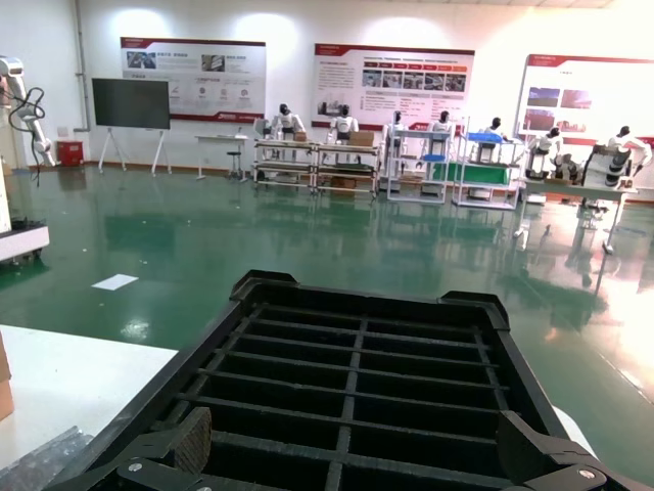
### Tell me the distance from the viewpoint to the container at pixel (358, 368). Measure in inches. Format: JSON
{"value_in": 16.3}

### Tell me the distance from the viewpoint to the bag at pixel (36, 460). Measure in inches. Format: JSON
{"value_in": 16.8}

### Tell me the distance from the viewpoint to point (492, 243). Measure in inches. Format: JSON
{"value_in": 160.1}

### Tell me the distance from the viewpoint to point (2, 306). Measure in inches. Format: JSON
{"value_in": 91.3}

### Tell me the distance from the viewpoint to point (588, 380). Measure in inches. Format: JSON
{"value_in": 76.2}

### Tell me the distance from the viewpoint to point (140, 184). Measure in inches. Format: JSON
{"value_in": 235.5}

